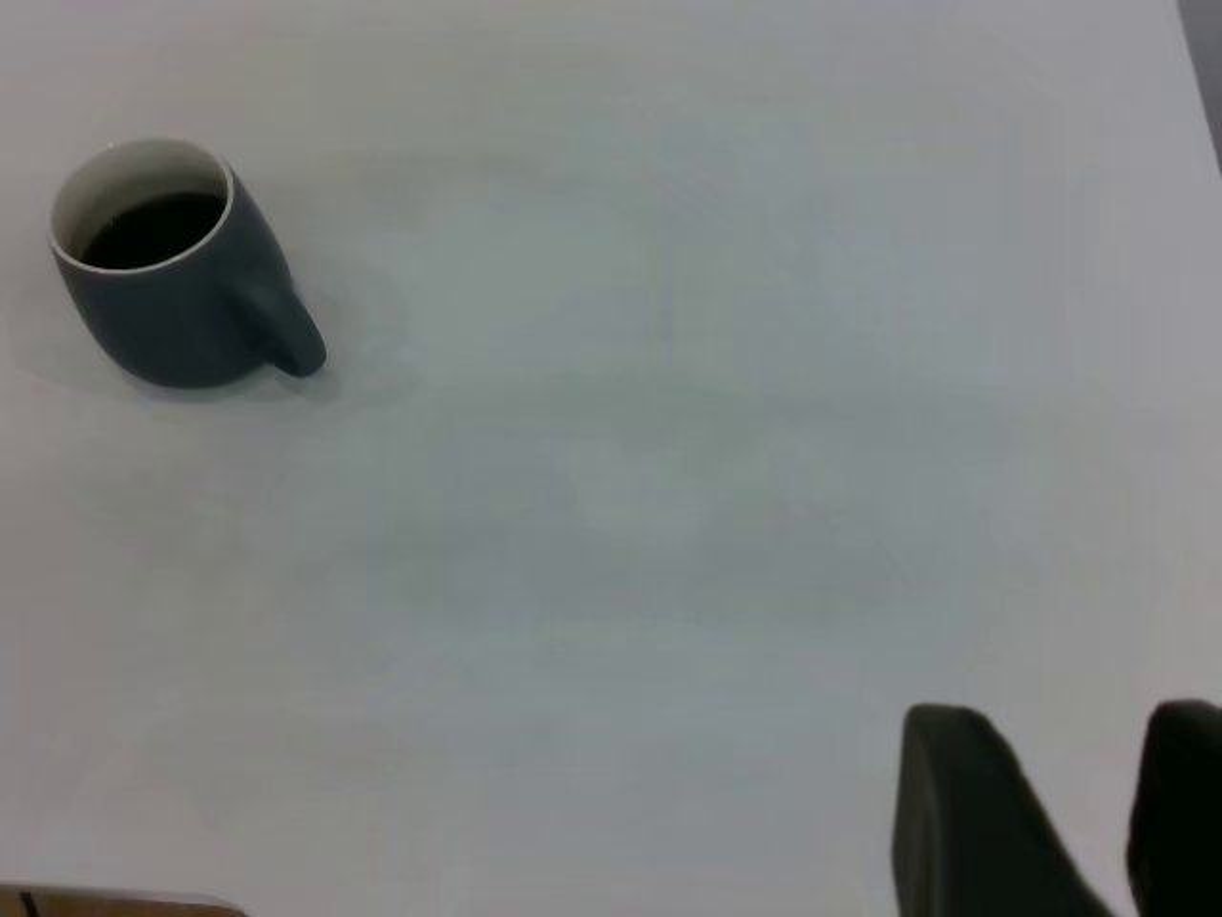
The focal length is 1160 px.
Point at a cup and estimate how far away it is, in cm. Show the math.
Position in the image: (168, 316)
Edges: (116, 147), (228, 382)
Size in the image = sqrt((228 - 116)^2 + (382 - 147)^2) = 260 px
Actual size: about 11.5 cm
Distance from the camera = focal length * actual size / size in the image = 1160 * 11.5 / 260 = 51.3 cm
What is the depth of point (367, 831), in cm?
46.2
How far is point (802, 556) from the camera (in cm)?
52.3
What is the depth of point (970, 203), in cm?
62.8
